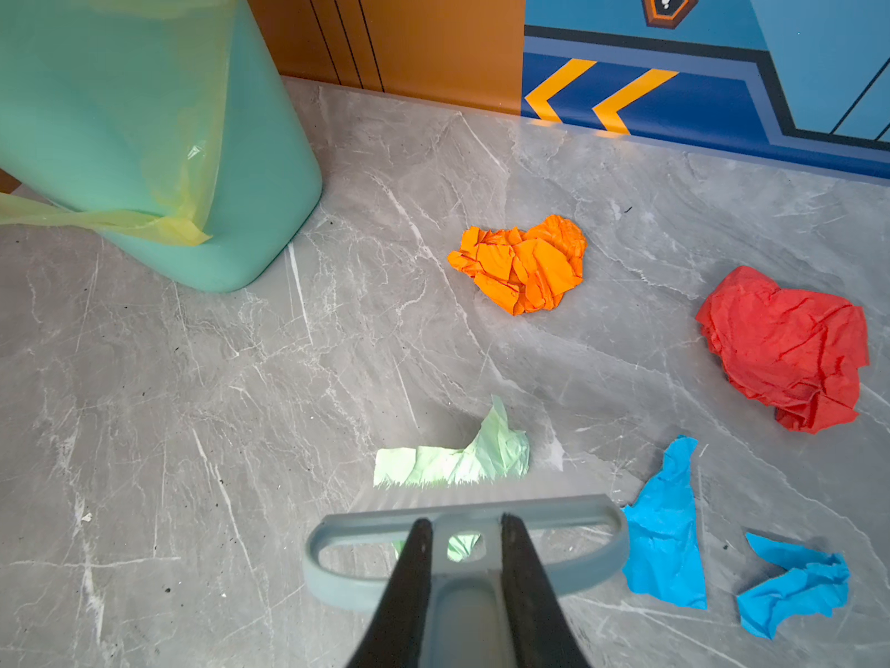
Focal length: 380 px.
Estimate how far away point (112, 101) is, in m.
0.217
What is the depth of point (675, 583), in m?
0.234
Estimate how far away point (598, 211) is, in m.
0.379
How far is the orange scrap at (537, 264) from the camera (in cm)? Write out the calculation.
Actual span ≈ 10.1 cm
Edges: (468, 275), (582, 258)
Span in pixels = √((582 − 468)² + (275 − 258)²) = 115 px
Distance = focal length × actual span / span in pixels = 380 × 10.1 / 115 = 33.4 cm
